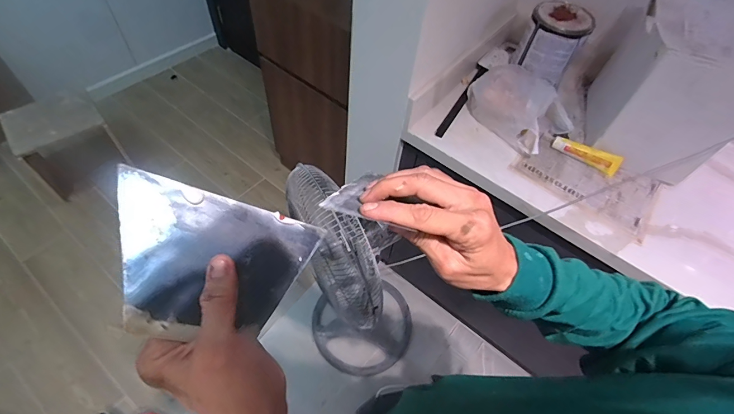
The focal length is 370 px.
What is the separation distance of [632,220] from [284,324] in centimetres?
119.0

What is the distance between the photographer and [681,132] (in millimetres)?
816

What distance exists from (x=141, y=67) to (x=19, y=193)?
88.0 cm

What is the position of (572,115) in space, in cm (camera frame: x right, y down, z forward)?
(57.6, -25.6, 102.6)

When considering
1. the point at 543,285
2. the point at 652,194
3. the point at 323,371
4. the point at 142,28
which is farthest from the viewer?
the point at 142,28

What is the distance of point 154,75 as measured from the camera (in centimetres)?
212.8

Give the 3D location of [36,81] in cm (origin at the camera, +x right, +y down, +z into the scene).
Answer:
(-161.4, -60.9, 178.2)

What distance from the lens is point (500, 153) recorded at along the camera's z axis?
0.934 metres

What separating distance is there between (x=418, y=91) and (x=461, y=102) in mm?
178

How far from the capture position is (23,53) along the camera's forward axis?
1.711 meters

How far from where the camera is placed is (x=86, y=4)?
1.787 m

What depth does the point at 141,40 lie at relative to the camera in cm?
202.8

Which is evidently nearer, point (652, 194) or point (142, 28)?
point (652, 194)

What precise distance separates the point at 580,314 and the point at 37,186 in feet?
7.228

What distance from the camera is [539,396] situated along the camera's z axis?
13.96 inches

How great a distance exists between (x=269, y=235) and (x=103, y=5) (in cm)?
224.7

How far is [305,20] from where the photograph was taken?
1131 mm

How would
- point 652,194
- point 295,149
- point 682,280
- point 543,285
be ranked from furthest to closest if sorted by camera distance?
point 295,149
point 652,194
point 682,280
point 543,285

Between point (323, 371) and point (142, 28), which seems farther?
point (142, 28)

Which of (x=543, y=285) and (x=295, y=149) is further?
(x=295, y=149)

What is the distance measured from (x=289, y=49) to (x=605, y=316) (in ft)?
4.008

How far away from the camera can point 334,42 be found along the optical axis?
1085mm

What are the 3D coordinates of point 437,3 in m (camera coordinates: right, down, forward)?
(0.205, -0.588, 1.059)
